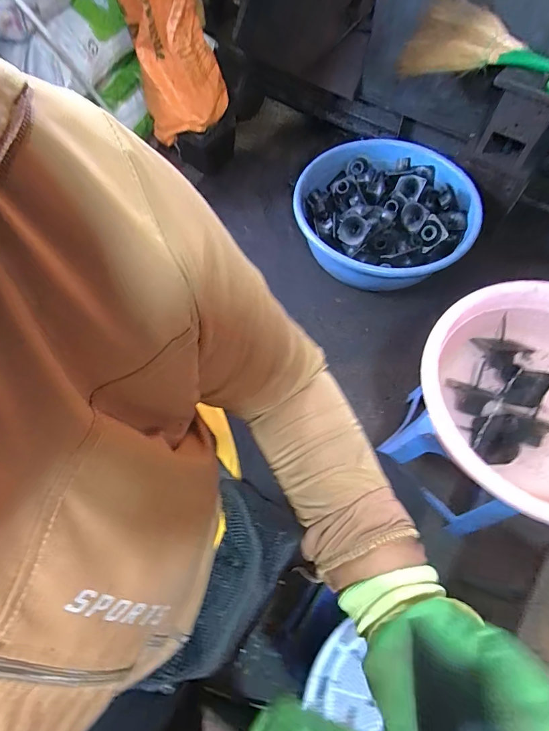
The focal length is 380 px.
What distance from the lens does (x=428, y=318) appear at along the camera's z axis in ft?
4.358

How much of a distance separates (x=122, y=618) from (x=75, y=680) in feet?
0.100

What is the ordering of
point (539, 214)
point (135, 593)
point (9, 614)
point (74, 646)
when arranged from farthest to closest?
point (539, 214) > point (135, 593) > point (74, 646) > point (9, 614)

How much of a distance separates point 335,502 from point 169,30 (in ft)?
5.829

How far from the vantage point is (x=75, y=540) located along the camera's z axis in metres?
0.161

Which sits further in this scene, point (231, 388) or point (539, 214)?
point (539, 214)

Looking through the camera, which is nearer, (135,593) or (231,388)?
(135,593)

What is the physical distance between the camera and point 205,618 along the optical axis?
33.5 centimetres

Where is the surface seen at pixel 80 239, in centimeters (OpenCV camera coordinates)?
(-7.2, -4.6, 14.0)

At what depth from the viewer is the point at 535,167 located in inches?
59.13

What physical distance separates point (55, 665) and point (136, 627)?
1.69 inches

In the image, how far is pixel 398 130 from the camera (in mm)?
1750

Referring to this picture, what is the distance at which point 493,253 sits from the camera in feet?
5.961

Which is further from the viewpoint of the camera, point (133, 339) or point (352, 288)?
point (352, 288)

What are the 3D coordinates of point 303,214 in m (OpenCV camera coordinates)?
(0.099, -0.520, 1.316)

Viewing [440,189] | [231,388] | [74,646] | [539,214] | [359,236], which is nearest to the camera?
[74,646]

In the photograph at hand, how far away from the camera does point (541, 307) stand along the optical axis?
75.0 cm

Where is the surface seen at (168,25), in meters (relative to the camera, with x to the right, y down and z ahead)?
(-0.386, -1.231, 1.395)

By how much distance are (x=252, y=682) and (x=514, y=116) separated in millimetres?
1830

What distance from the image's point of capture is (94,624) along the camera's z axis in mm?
178

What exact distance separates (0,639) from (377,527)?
0.690ft

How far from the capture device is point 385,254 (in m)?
1.303

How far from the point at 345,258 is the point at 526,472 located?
2.702ft
